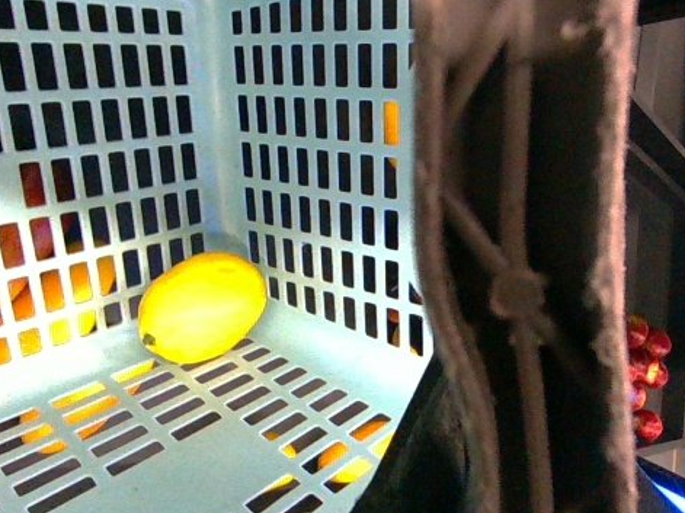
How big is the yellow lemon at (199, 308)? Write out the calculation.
Physical size ≈ 7.1 cm
Edge pixels: (145, 345), (258, 270)
Size in pixels = √((258 − 145)² + (345 − 270)²) = 136 px
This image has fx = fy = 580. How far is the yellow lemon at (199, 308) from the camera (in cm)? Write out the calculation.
Depth = focal length × physical size / size in pixels = 580 × 7.1 / 136 = 30.3 cm
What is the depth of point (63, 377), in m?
0.30
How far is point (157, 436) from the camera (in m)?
0.27
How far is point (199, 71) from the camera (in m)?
0.33
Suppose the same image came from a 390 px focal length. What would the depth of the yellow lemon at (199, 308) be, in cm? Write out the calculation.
Depth = focal length × physical size / size in pixels = 390 × 7.1 / 136 = 20.4 cm
